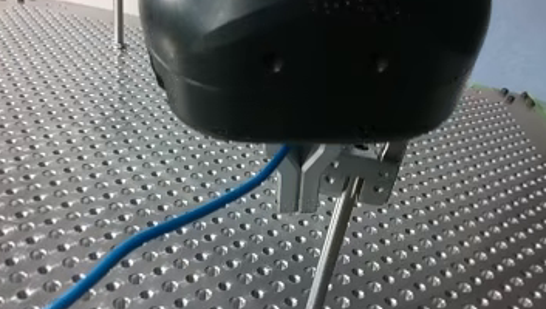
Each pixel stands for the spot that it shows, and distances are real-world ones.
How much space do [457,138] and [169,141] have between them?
31.7 cm

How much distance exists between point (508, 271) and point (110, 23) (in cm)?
60.3

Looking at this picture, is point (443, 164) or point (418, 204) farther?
point (443, 164)

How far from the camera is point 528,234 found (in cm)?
37.9

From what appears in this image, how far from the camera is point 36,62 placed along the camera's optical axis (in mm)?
524

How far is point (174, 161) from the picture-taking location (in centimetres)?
38.7

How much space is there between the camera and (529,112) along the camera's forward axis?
65.2 cm

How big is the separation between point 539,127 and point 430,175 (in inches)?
10.03

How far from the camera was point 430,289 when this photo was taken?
301 mm

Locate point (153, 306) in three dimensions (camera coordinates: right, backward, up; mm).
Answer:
(-65, -252, -83)

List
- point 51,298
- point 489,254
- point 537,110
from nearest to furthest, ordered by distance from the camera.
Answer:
1. point 51,298
2. point 489,254
3. point 537,110

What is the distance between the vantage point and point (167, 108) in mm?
475

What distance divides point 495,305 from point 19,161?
0.349 metres

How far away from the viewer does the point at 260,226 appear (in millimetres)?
331

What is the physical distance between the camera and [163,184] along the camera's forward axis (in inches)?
14.18

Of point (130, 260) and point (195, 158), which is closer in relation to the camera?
point (130, 260)

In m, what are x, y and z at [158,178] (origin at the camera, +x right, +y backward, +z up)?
(-0.089, -0.362, -0.019)
